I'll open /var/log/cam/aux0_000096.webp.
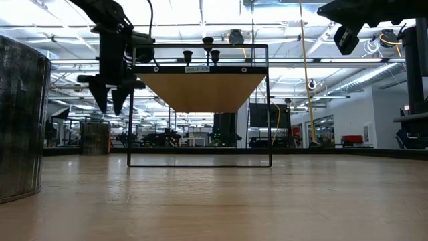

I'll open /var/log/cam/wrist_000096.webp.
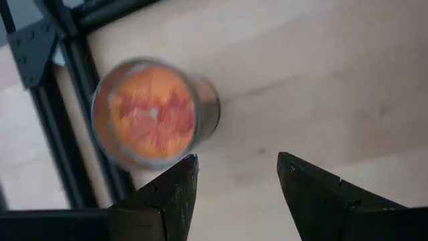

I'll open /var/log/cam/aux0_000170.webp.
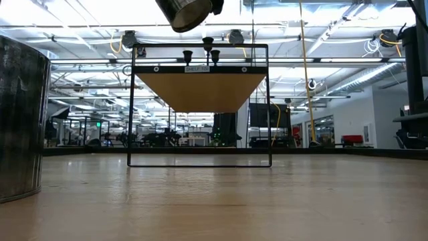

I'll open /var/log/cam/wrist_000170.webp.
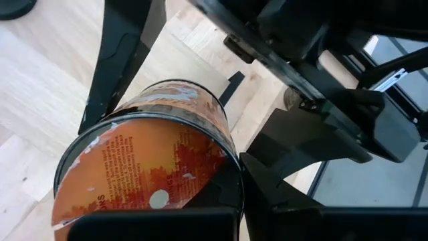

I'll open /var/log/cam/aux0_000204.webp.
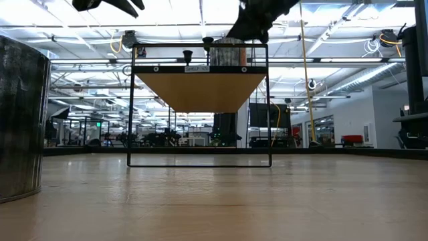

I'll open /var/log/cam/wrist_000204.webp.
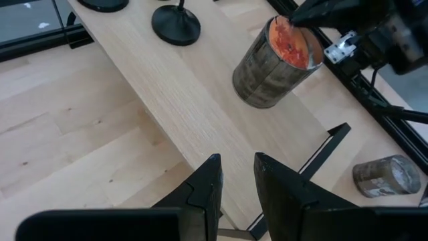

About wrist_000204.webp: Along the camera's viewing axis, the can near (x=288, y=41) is 230 mm out.
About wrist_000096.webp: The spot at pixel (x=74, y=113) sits 235 mm from the camera.
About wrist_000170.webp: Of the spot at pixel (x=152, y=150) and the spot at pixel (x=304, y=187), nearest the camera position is the spot at pixel (x=152, y=150).
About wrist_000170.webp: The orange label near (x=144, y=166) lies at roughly 86 mm from the camera.
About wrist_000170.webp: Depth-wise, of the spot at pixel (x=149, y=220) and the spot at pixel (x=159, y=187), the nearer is the spot at pixel (x=149, y=220).
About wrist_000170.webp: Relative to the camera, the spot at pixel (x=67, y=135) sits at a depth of 226 mm.
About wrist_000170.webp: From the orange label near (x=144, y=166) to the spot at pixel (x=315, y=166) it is 516 mm.
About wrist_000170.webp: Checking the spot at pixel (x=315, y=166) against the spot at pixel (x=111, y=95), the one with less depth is the spot at pixel (x=111, y=95).
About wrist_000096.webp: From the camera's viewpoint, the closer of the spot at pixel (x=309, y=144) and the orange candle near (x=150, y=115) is the orange candle near (x=150, y=115).
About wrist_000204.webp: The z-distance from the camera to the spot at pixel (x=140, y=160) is 358 mm.
